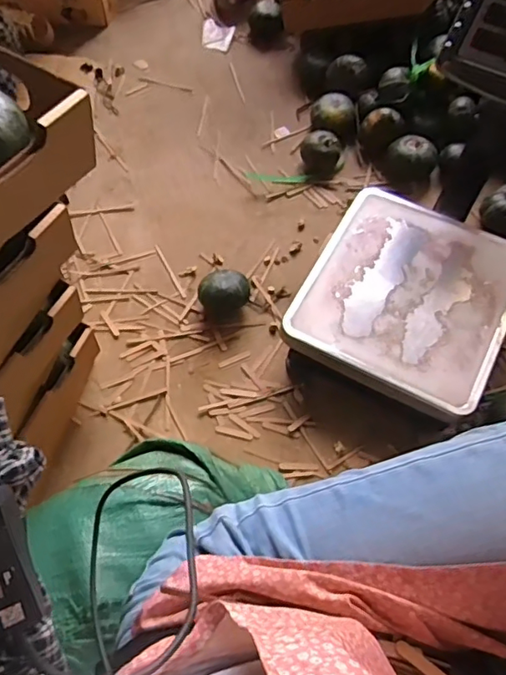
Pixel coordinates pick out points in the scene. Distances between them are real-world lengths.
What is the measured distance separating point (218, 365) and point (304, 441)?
0.600 ft

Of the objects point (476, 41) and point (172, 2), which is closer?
point (476, 41)

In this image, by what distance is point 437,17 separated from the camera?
1103mm

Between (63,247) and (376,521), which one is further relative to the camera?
(63,247)

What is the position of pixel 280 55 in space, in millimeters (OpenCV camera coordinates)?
(54, -618, 1259)

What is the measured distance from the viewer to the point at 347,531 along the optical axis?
0.437 metres

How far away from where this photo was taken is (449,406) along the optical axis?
77.7cm

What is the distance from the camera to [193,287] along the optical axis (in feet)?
3.106

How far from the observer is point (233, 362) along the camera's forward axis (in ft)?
2.915

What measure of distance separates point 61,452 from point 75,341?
17.5cm

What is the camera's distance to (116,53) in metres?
1.212

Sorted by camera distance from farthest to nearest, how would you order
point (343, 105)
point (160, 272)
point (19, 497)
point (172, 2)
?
point (172, 2), point (343, 105), point (160, 272), point (19, 497)

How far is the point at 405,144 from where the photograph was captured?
3.437 feet

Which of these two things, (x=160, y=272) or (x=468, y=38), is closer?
(x=468, y=38)

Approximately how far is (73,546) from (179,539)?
12.4 cm

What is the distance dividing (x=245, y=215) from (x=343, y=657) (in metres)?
0.867

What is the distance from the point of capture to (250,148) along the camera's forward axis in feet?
3.639

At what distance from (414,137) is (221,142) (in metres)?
0.360

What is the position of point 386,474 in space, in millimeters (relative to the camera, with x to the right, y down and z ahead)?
(108, 115, 462)

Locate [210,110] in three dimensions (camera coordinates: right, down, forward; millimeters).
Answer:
(-92, -460, 1146)

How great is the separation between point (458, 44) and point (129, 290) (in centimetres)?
59.2

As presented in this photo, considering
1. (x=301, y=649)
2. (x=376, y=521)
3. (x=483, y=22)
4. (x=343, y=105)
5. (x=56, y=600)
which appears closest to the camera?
(x=301, y=649)

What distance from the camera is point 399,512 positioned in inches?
16.78
